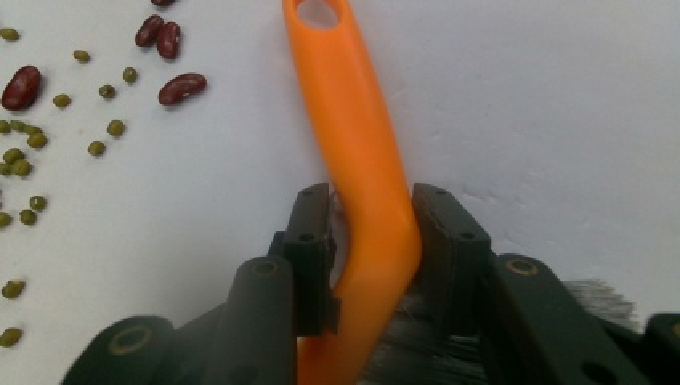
Q1. Can you estimate how far point (398, 55) is from point (58, 71)? Report lengths in cm.
A1. 12.7

Q2. Tell me the distance from the camera to point (58, 71). Report lengths in cm.
A2. 12.9

Q3. Depth estimate for point (66, 360), please. Report lengths in cm.
A3. 9.8

Q4. In this photo, does point (18, 87) lie less than 5 cm from the point the shot was taken from?
A4. no

Q5. Under 7 cm from the camera, point (246, 100)?
A5. no

